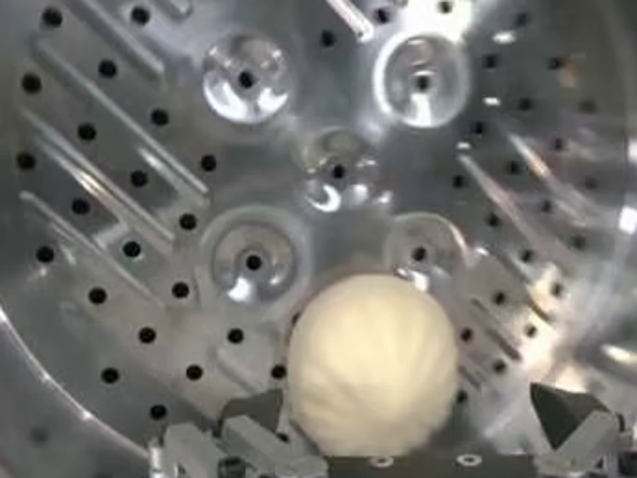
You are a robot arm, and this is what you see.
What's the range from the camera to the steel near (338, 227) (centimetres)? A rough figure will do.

26 cm, roughly.

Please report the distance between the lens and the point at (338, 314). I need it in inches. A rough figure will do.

Looks like 9 in.

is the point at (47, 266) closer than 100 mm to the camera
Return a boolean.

false

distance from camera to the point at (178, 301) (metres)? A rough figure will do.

Roughly 0.25 m.

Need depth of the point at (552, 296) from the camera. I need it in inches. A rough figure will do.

Estimated at 11 in.

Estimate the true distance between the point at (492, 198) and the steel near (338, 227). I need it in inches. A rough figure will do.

Roughly 3 in.

